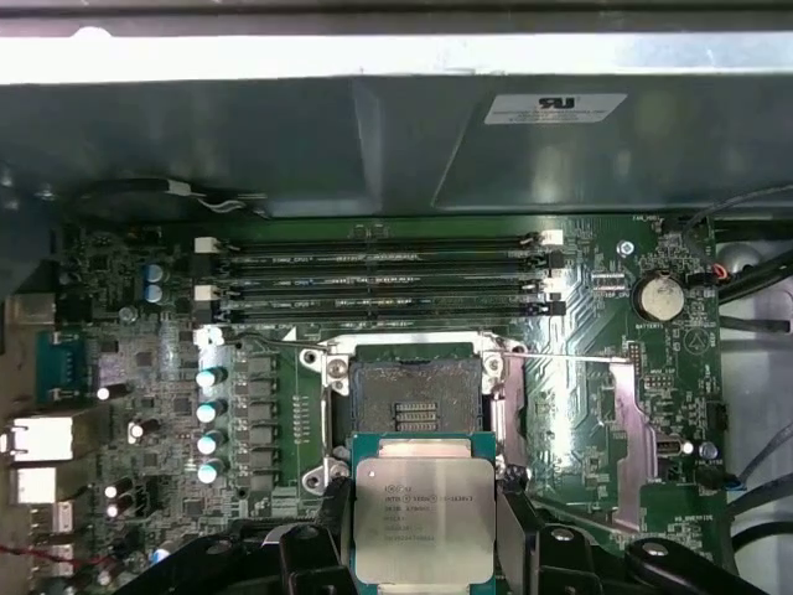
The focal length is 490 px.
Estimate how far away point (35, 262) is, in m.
0.175
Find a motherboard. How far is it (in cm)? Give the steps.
Position in the image: (218, 358)
Endpoints: (31, 411), (719, 378)
Apparent size = sqrt((719 - 31)**2 + (411 - 378)**2) = 689 px
Physical size ~ 30.4 cm
Distance from the camera = focal length * physical size / apparent size = 490 * 30.4 / 689 = 21.6 cm
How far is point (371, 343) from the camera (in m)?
0.223
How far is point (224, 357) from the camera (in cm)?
22.3
